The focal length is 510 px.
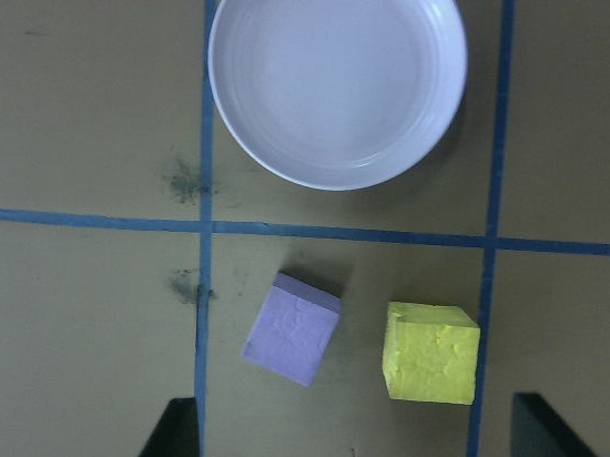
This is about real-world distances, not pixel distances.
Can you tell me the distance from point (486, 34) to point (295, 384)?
0.32m

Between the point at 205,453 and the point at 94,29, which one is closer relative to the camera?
the point at 94,29

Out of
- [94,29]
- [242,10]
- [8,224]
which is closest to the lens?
[242,10]

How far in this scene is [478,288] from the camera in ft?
1.35

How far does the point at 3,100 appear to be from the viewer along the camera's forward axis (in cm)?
40.7

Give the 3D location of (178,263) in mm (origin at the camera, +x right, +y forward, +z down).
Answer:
(-104, 421, 28)

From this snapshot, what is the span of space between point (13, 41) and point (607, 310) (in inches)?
20.34

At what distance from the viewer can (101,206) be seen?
0.42 meters

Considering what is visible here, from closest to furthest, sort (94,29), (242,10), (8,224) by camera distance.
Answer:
1. (242,10)
2. (94,29)
3. (8,224)

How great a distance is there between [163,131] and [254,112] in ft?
0.25

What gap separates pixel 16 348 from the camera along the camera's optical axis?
44.0 cm

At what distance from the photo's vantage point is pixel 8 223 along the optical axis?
0.42 meters

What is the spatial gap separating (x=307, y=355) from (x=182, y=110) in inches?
8.27

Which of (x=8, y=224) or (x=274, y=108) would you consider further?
(x=8, y=224)

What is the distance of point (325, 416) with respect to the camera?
43.6 cm

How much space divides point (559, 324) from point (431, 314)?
114mm

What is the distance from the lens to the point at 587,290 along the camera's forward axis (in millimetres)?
408

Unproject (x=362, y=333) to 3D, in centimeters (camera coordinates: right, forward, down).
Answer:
(4.7, 42.3, 8.6)

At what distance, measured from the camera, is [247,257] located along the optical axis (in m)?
0.42

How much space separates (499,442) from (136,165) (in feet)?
1.24

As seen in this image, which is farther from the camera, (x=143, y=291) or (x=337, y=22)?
(x=143, y=291)

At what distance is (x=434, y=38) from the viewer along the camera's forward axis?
380mm

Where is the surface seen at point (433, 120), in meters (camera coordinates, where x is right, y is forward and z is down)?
(0.098, 0.388, -0.082)
